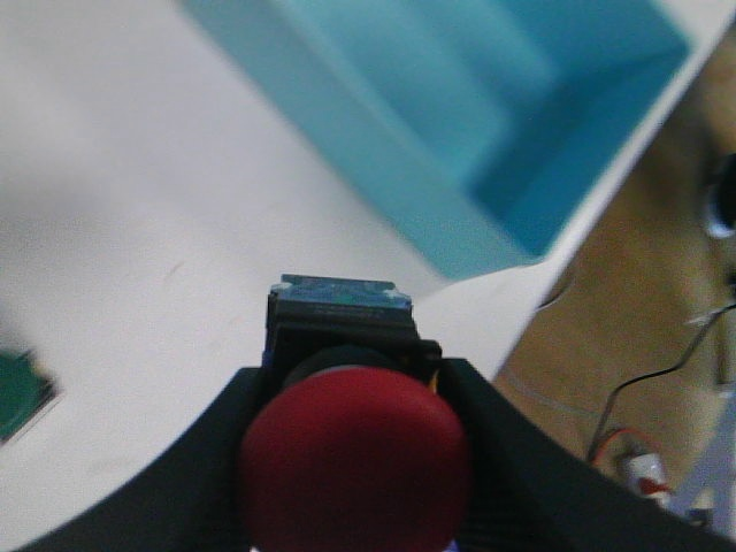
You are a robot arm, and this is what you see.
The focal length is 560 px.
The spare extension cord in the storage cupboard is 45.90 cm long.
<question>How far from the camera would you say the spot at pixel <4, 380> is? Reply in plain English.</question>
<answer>The estimated depth of the spot at pixel <4, 380> from the camera is 10.5 inches.</answer>
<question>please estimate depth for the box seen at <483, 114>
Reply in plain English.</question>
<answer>Seen from the camera, the box seen at <483, 114> lies at a depth of 19.5 inches.</answer>
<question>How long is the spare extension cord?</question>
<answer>45.90 cm</answer>
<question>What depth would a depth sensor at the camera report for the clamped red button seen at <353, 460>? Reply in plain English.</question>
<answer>Along the camera's viewing axis, the clamped red button seen at <353, 460> is 3.4 inches out.</answer>
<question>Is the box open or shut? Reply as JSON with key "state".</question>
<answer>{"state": "open"}</answer>
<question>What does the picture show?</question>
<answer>A black gripper with a round red object at its front is above a white surface, near a light blue box.</answer>
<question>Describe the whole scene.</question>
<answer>A white tabletop fills much of the view, with an open light blue box near its edge and part of a green object at the left. A dark gripper with a rounded red object is in the foreground. Beyond the table edge is a blurry brown floor with a black cable and some other items.</answer>
